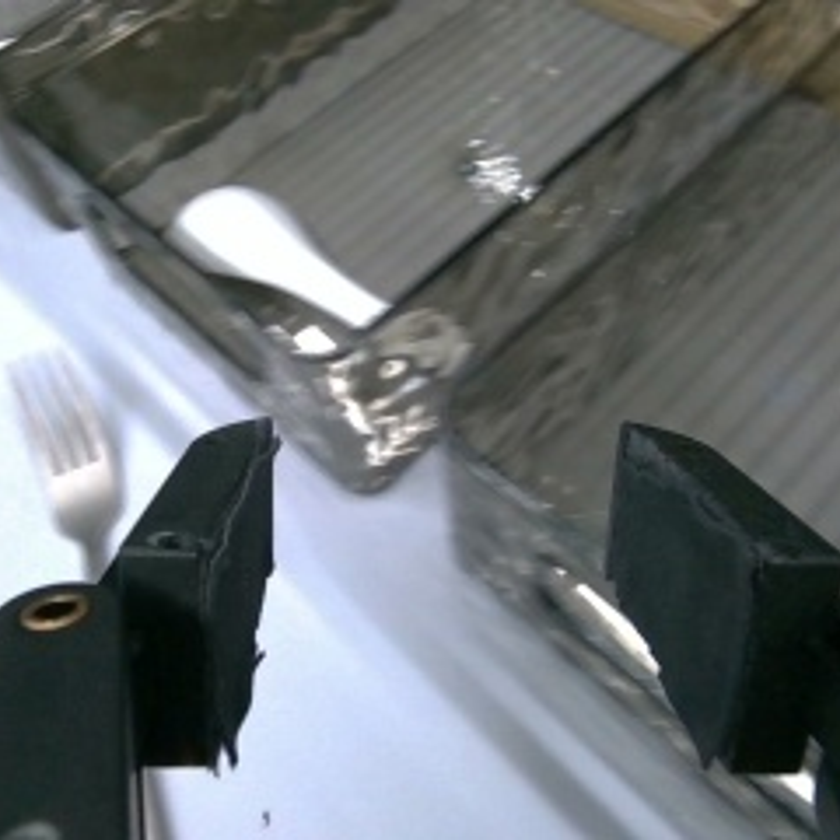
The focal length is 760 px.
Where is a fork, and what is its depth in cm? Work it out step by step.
Position in the image: (64, 435)
Endpoints: (43, 474), (113, 451)
Span in the image = √((113 - 43)² + (474 - 451)²) = 74 px
Physical span ≈ 2.5 cm
Depth = focal length × physical span / span in the image = 760 × 2.5 / 74 = 25.7 cm
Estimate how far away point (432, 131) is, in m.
0.313
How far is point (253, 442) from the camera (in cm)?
9.3
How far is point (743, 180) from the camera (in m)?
0.239
